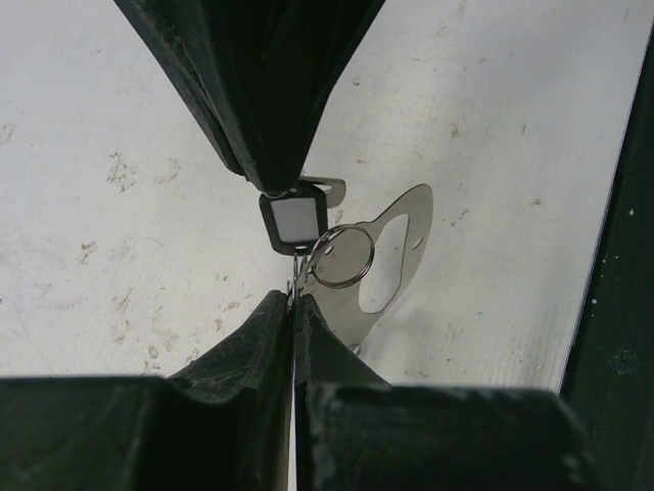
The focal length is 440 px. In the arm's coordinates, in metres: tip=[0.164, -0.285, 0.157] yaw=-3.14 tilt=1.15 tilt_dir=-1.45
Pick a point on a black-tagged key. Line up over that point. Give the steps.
Black-tagged key: at (293, 212)
Going straight down, the gripper lands at: (359, 331)
Error right in the image ≈ 0.010 m, ignoring height (the point only appears left of the landing spot because of the viewpoint)
Error up in the image ≈ 0.020 m
Image right, in the arm's axes = (cos(yaw), sin(yaw)) = (cos(-3.14), sin(-3.14)) = (-1.000, -0.002)
Image up, in the arm's axes = (-sin(yaw), cos(yaw)) = (0.002, -1.000)
Move = error right · image right + error up · image up = 0.010 · (-1.000, -0.002) + 0.020 · (0.002, -1.000) = (-0.010, -0.020) m
Goal = tip + move = (0.164, -0.285) + (-0.010, -0.020) = (0.154, -0.305) m
Distance to move = √((-0.010)² + (-0.020)²) = 0.022 m
Lined up before moving (within 0.02 m)? 0.022 ≥ 0.02, so no
